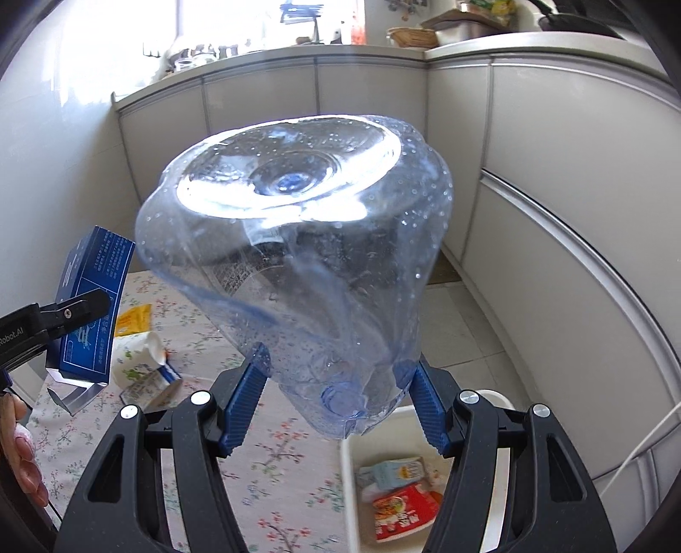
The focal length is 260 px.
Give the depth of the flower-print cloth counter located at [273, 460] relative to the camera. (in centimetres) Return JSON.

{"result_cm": 23.5}

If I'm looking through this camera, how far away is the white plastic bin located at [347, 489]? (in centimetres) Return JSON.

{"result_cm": 20.6}

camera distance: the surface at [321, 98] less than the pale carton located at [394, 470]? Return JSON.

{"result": false}

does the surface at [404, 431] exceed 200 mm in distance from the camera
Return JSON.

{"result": true}

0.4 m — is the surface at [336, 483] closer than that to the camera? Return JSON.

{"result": true}

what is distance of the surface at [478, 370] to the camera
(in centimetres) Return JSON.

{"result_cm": 57.6}

